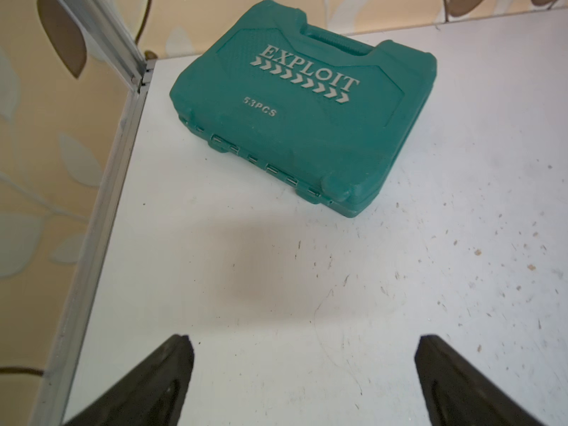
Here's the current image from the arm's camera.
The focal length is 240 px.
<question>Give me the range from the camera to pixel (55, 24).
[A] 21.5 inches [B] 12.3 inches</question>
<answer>B</answer>
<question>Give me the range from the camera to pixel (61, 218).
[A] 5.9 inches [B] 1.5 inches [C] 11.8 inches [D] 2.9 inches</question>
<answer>C</answer>
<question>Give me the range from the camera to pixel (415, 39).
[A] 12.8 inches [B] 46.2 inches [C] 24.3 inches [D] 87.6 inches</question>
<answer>A</answer>
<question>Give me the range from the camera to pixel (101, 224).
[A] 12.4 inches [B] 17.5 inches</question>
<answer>A</answer>
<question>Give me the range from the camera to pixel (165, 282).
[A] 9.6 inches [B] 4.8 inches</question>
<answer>A</answer>
